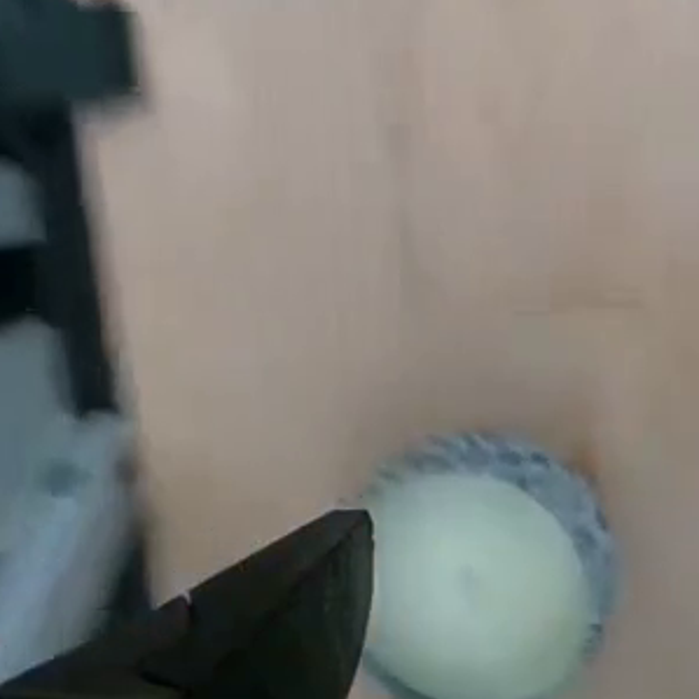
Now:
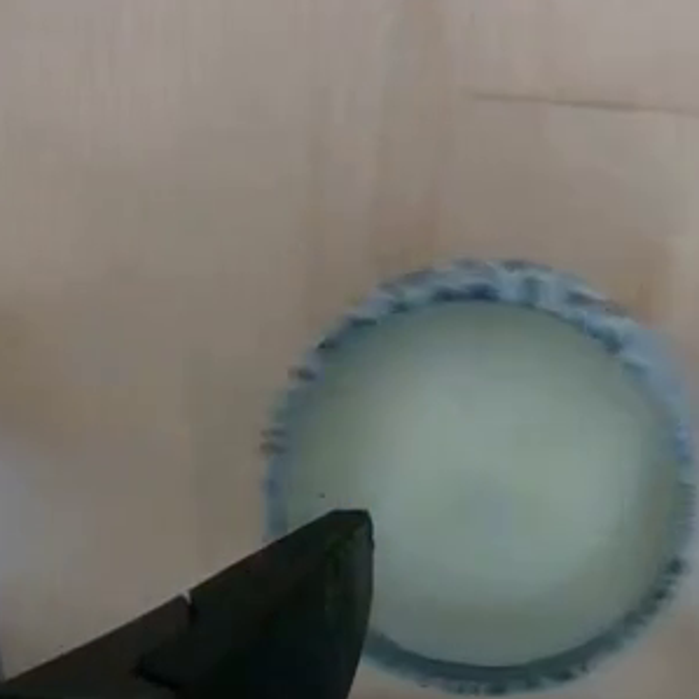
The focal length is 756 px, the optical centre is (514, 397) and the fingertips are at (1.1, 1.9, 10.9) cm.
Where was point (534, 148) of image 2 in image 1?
[491, 348]
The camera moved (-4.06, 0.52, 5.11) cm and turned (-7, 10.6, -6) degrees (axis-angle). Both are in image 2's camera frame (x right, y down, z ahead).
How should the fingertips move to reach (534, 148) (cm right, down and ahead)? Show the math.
Same point in image 1: (491, 348)
Lens distortion: small
Without the rotation = (491, 348) rotated by (7, -10.6, 6) degrees = (358, 242)
Disparity in x = 358 - 534 = -176 px
Pixels from centre = 358 - 514 = -156 px
Depth = (focal length * move right - pixels from centre * move ahead) / disparity = (756 * (-4.06) - (-156) * 5.11) / (-176) = (-3069.36 - (-797.16)) / (-176) = -2272.2 / (-176) = 12.9 cm
Right of the camera = (x - centre x) * depth / focal length = (534 - 514) * 12.9 / 756 = 0.3 cm
Down from the camera = (y - centre y) * depth / focal length = (148 - 397) * 12.9 / 756 = -4.2 cm
Offset = (right, down, depth) - fingertips = (0.3, -4.2, 12.9) - (1.1, 1.9, 10.9) = (-0.8, -6.1, 2.0) cm
Between the fingers? no
